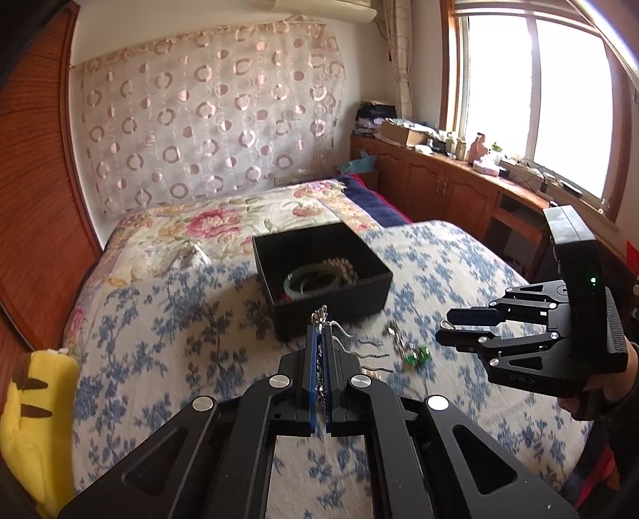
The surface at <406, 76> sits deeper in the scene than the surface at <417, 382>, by 51.6 in.
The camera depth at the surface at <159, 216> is 43.0 in.
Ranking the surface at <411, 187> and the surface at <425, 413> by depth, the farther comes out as the surface at <411, 187>.
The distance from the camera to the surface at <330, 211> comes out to 45.4 in.
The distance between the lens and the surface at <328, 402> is 2.8 in.
